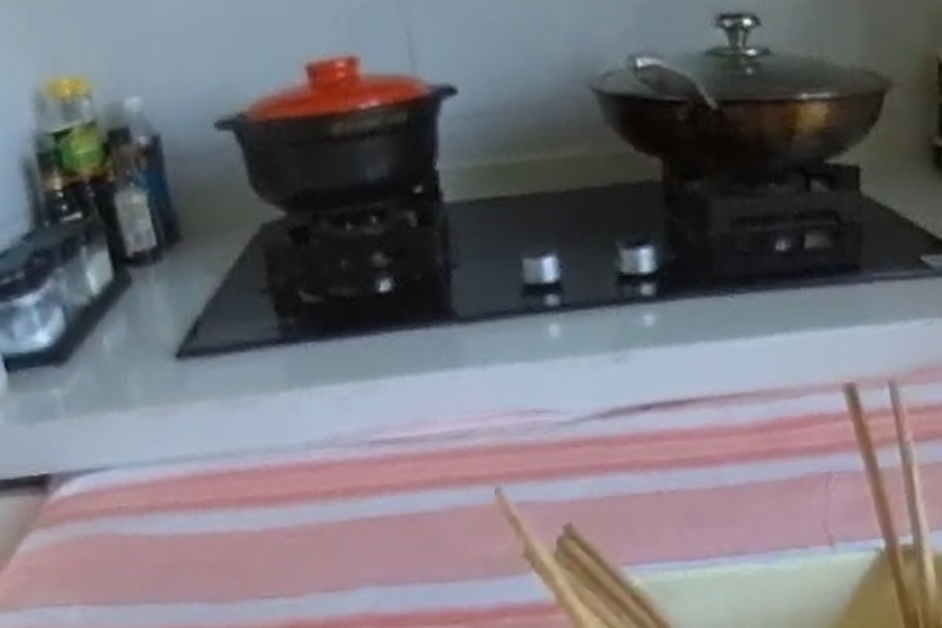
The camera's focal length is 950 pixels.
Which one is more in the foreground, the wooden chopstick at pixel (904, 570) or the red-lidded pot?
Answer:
Should be the wooden chopstick.
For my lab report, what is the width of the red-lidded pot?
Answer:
Something like 196 mm.
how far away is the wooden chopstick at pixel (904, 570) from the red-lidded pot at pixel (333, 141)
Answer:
It's about 690 mm.
